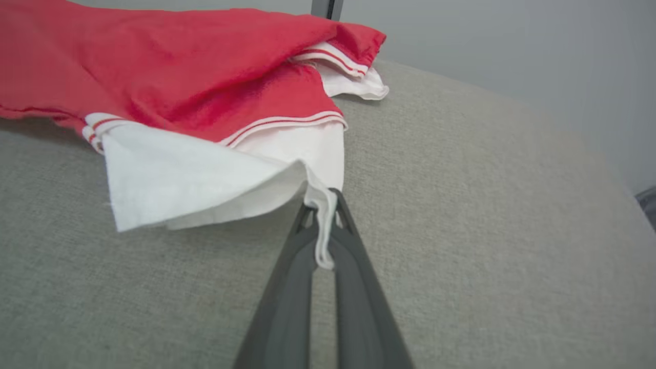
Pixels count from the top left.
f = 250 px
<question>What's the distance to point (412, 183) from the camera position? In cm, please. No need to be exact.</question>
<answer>19 cm</answer>
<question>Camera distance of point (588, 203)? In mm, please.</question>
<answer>222 mm</answer>
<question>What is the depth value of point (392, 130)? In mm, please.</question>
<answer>223 mm</answer>
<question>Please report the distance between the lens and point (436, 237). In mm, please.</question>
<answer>170 mm</answer>
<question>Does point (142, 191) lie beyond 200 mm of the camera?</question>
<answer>no</answer>
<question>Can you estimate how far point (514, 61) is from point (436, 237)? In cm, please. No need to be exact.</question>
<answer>55 cm</answer>
